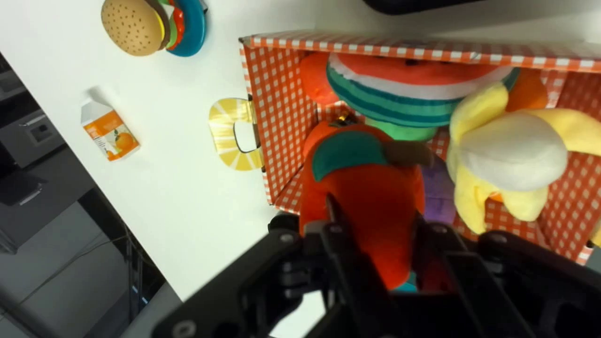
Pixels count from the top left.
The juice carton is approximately 2.2 inches in width.
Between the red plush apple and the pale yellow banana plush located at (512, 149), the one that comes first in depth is the red plush apple.
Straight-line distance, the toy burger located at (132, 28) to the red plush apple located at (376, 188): 12.8 inches.
